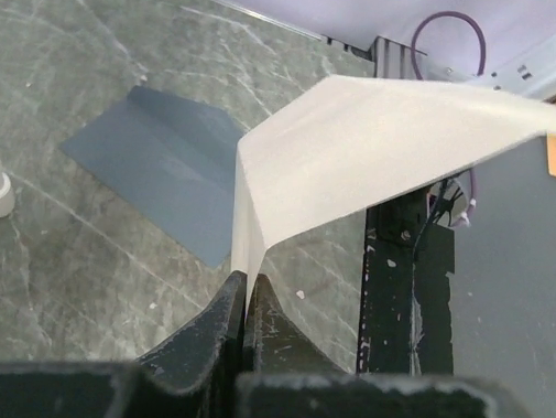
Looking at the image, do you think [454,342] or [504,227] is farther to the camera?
[504,227]

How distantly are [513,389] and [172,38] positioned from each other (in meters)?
0.623

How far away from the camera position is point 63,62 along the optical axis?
579mm

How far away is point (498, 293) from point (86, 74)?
1.932 ft

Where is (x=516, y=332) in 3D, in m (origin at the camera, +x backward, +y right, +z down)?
(-0.595, 0.300, 0.155)

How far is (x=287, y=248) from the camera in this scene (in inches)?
21.70

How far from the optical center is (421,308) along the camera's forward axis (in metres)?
0.564

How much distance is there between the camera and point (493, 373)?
21.79 inches

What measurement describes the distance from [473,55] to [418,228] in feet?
1.234

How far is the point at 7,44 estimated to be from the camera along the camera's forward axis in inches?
22.26

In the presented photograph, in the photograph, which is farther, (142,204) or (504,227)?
(504,227)

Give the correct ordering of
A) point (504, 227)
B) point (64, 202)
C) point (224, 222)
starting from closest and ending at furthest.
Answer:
1. point (64, 202)
2. point (224, 222)
3. point (504, 227)

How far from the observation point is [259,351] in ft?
0.277

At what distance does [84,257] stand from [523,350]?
527 millimetres

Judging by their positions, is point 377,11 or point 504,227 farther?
point 377,11

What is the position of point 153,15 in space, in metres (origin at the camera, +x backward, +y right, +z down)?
(-0.666, -0.174, -0.268)

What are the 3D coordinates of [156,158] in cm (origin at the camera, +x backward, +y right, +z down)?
(-55.4, -14.1, -5.9)

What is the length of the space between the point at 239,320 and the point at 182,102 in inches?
21.33

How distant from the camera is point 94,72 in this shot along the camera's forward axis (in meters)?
0.586

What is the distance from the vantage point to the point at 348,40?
0.822 meters

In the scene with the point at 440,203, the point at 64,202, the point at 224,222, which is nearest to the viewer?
the point at 64,202

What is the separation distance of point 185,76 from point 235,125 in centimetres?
9.5

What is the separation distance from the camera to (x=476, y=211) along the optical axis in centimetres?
67.8
